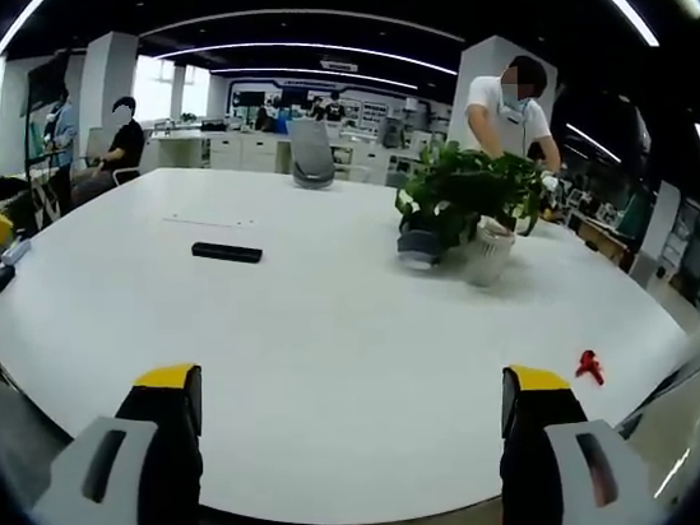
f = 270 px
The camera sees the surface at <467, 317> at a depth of 17.2 inches.
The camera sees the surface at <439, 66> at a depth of 137.0 inches.
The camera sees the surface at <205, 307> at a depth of 14.3 inches.
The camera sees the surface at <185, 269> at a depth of 17.0 inches.
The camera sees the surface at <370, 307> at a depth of 17.0 inches.
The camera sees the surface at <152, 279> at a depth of 15.2 inches.
